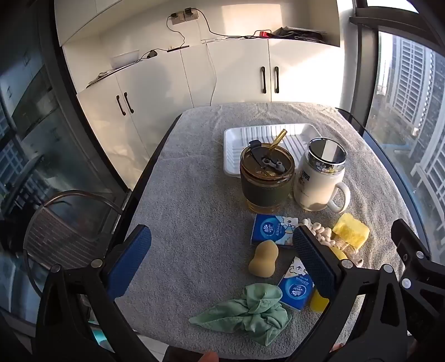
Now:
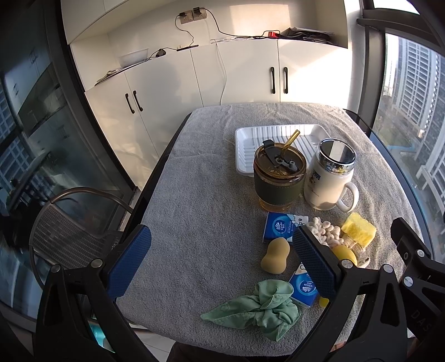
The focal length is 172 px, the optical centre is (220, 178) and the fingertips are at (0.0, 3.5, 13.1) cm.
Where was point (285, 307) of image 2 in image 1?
[274, 311]
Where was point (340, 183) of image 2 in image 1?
[331, 184]
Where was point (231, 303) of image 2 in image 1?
[219, 307]
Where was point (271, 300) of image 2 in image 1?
[258, 304]
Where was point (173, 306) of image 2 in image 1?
[162, 309]
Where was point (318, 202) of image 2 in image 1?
[307, 202]
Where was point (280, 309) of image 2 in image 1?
[269, 314]
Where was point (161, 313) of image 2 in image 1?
[150, 317]
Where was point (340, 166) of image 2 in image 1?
[330, 166]
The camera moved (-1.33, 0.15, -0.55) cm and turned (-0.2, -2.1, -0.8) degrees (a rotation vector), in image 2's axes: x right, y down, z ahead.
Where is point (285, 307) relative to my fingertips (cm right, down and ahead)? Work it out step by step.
Same point in image 1: (274, 311)
Lens distortion: too large to triangulate
Estimated depth ≈ 16.5 cm
Right of the camera ≈ 8.4 cm
Down from the camera ≈ 16.8 cm
Offset = (right, down, depth) - fingertips = (8.4, 16.8, 16.5) - (0.0, 3.5, 13.1) = (8.4, 13.3, 3.4) cm
Between the fingers? no
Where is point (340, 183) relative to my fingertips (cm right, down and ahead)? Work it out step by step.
Same point in image 1: (331, 184)
Lens distortion: too large to triangulate
Estimated depth ≈ 23.5 cm
Right of the camera ≈ 19.9 cm
Down from the camera ≈ 1.0 cm
Offset = (right, down, depth) - fingertips = (19.9, 1.0, 23.5) - (0.0, 3.5, 13.1) = (19.9, -2.5, 10.4) cm
Between the fingers? no
